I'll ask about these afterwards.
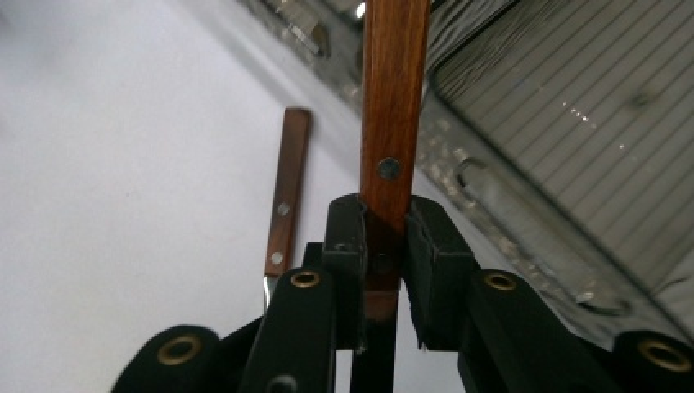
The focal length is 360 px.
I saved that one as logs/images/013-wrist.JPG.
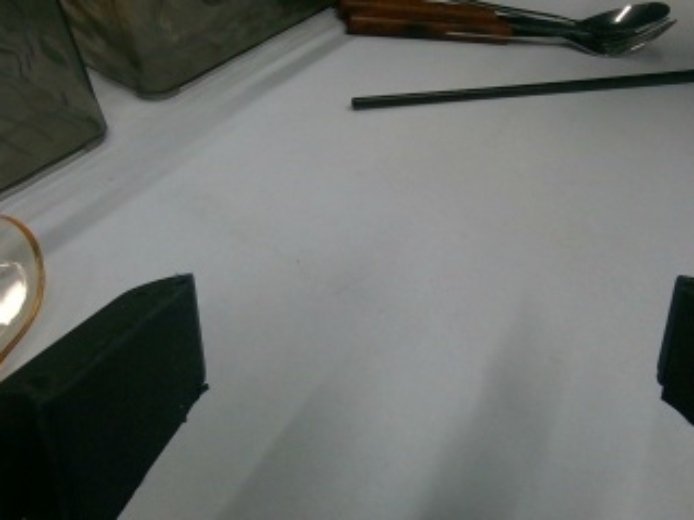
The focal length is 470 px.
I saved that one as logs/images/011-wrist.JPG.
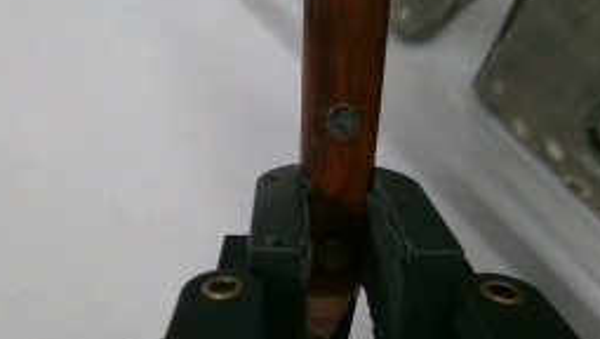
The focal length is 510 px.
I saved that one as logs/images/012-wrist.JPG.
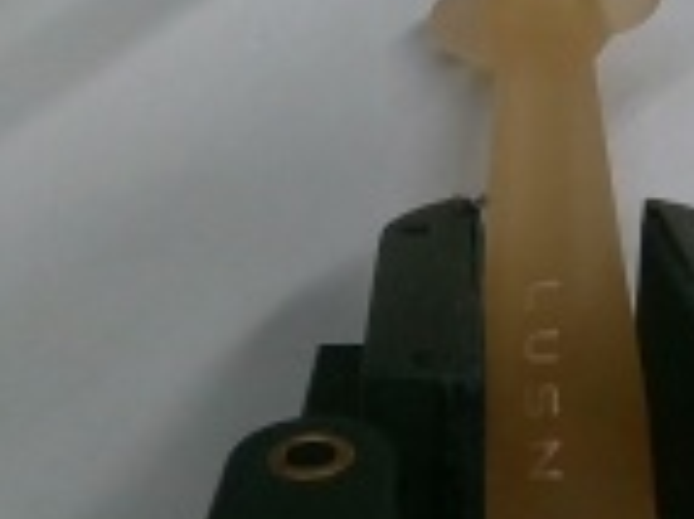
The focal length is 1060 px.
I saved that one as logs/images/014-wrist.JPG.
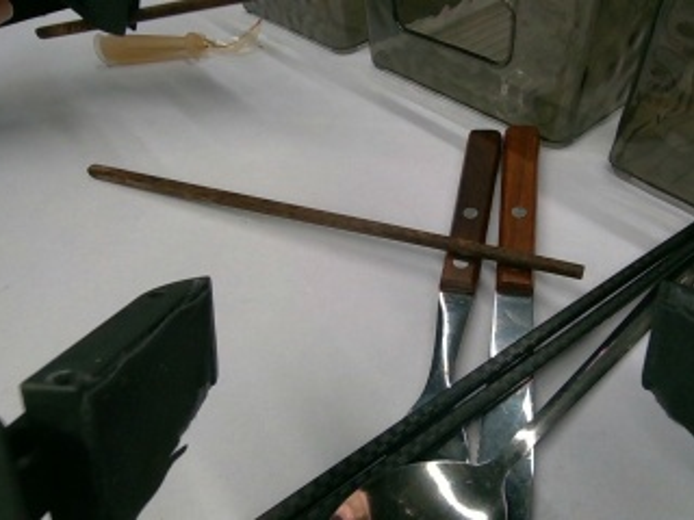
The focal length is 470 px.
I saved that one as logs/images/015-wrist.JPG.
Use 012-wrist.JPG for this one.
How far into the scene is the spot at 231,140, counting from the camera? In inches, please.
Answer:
7
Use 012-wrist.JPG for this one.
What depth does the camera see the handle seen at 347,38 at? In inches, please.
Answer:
3
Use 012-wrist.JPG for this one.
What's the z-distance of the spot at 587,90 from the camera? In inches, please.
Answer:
5
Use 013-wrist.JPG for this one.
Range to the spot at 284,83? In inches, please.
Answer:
9
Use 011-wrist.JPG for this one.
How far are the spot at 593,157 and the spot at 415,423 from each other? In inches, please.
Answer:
6
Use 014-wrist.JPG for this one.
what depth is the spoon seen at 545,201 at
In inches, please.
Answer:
4
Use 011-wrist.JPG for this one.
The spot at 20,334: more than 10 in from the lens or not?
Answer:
no
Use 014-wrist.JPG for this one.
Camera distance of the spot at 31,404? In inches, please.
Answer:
5
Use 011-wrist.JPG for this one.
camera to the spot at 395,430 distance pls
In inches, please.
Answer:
5
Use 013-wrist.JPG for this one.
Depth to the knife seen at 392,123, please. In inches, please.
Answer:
3
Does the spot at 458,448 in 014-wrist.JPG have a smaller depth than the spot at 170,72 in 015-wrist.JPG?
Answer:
yes
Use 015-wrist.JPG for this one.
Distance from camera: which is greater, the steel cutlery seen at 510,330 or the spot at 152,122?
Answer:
spot at 152,122
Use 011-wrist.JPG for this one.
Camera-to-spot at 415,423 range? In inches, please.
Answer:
5
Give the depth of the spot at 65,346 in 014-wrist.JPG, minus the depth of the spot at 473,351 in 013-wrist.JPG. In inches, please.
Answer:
2
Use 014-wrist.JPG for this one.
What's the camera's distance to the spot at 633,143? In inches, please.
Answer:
5
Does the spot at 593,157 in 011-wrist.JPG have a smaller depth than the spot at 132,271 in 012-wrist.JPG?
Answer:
no
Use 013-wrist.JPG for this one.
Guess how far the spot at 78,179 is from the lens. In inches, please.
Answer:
8
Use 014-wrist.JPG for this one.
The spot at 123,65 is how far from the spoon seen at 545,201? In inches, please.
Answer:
3
